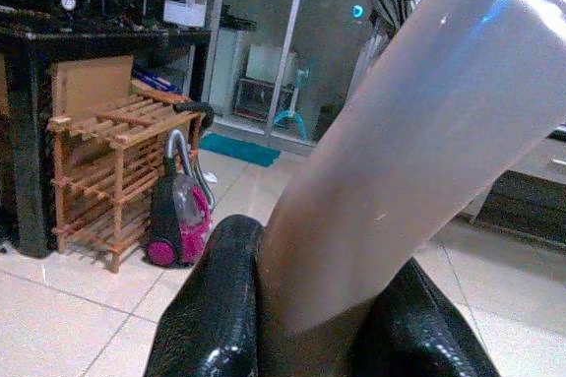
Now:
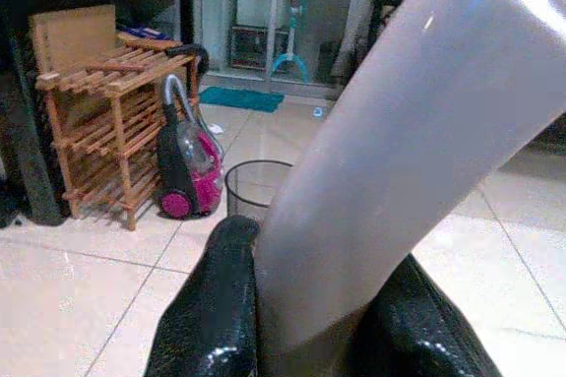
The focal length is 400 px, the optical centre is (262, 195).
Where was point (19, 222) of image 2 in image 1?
[4, 250]
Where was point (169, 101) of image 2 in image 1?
[170, 155]
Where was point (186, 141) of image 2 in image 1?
[181, 193]
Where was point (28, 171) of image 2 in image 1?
[22, 201]
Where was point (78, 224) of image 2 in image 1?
[62, 260]
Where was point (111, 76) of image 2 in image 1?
[120, 127]
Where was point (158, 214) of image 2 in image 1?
[143, 259]
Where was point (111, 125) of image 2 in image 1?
[112, 169]
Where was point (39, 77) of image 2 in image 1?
[52, 119]
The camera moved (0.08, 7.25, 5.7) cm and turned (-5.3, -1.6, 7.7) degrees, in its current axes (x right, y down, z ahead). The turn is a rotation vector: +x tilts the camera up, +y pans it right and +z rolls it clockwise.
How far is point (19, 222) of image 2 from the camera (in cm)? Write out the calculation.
In image 1: (4, 250)
Lens distortion: small
Corrected for the turn = (4, 250) rotated by (5.3, 1.6, -7.7) degrees = (29, 244)
Disparity in y = 244 - 222 = 22 px
Pixels from centre = 244 - 195 = 49 px
Depth = (focal length * move down - pixels from centre * move ahead) / disparity = (400 * 7.25 - 49 * 5.7) / 22 = (2900 - 279.3) / 22 = 2620.7 / 22 = 119.1 cm
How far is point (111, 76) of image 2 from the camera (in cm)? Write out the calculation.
In image 1: (120, 127)
Lens distortion: small
Corrected for the turn = (120, 127) rotated by (5.3, 1.6, -7.7) degrees = (120, 108)
Disparity in y = 108 - 76 = 32 px
Pixels from centre = 108 - 195 = -87 px
Depth = (focal length * move down - pixels from centre * move ahead) / disparity = (400 * 7.25 - (-87) * 5.7) / 32 = (2900 - (-495.9)) / 32 = 3395.9 / 32 = 106.1 cm
